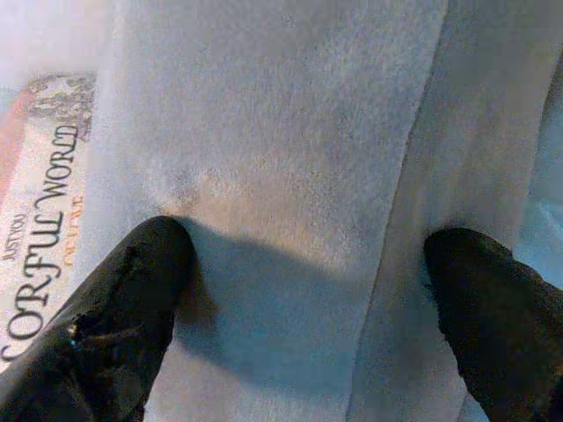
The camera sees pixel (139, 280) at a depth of 2.8 in.
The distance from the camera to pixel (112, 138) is 4.0 in.
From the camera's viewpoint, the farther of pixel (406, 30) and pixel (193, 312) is pixel (193, 312).
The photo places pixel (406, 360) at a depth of 3.6 in.
